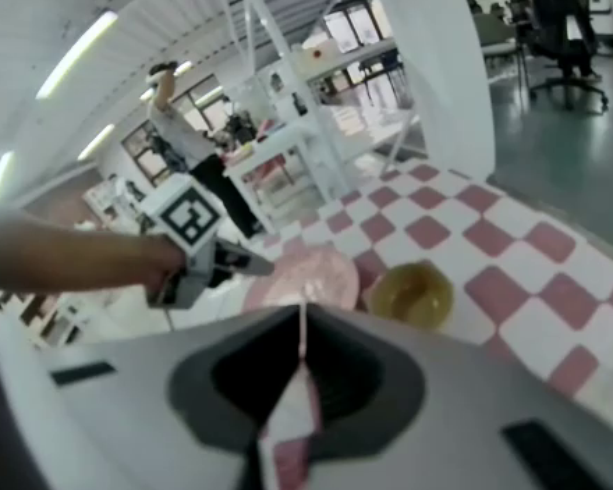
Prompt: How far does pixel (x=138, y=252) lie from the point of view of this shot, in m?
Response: 0.197 meters

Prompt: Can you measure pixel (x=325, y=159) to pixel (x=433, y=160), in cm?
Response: 56.1 centimeters

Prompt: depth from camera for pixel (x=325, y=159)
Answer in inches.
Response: 42.3 inches

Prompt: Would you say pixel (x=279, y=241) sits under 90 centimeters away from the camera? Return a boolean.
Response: true

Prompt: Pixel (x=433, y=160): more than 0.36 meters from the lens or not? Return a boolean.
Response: true

